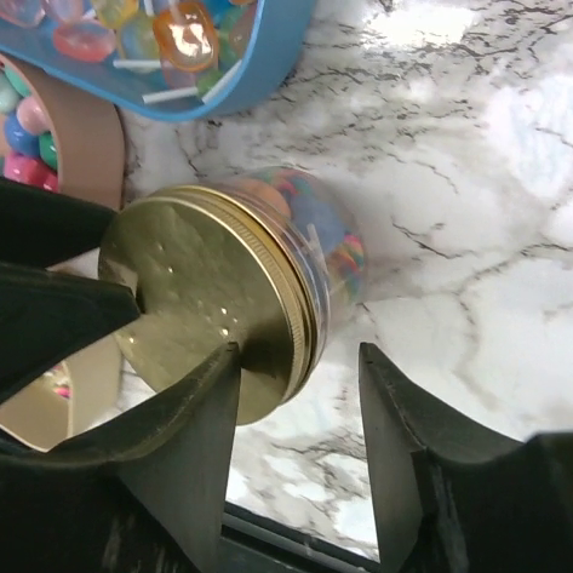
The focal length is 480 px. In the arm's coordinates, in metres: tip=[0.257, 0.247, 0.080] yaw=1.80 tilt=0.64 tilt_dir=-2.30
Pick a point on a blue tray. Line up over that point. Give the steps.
Blue tray: at (281, 18)
Where the gripper would land: (298, 356)
Offset right in the picture ≈ -0.016 m
Offset up in the picture ≈ 0.098 m
Picture right, in the arm's axes = (cos(yaw), sin(yaw)) = (cos(1.80), sin(1.80)) = (-0.227, 0.974)
Picture up, in the arm's axes = (-sin(yaw), cos(yaw)) = (-0.974, -0.227)
Move = offset right · picture right + offset up · picture up = -0.016 · (-0.227, 0.974) + 0.098 · (-0.974, -0.227) = (-0.092, -0.038) m
New position = tip + move = (0.257, 0.247) + (-0.092, -0.038) = (0.165, 0.209) m
Distance to move = √((-0.092)² + (-0.038)²) = 0.100 m
Lined up before the move (within 0.02 m)? 0.100 ≥ 0.02, so no
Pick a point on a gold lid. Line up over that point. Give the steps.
Gold lid: at (213, 281)
Where the gripper would land: (298, 356)
Offset right in the picture ≈ -0.024 m
Offset up in the picture ≈ 0.023 m
Picture right, in the arm's axes = (cos(yaw), sin(yaw)) = (cos(1.80), sin(1.80)) = (-0.227, 0.974)
Picture up, in the arm's axes = (-sin(yaw), cos(yaw)) = (-0.974, -0.227)
Move = offset right · picture right + offset up · picture up = -0.024 · (-0.227, 0.974) + 0.023 · (-0.974, -0.227) = (-0.017, -0.029) m
New position = tip + move = (0.257, 0.247) + (-0.017, -0.029) = (0.240, 0.218) m
Distance to move = √((-0.017)² + (-0.029)²) = 0.034 m
Lined up before the move (within 0.02 m)? 0.034 ≥ 0.02, so no
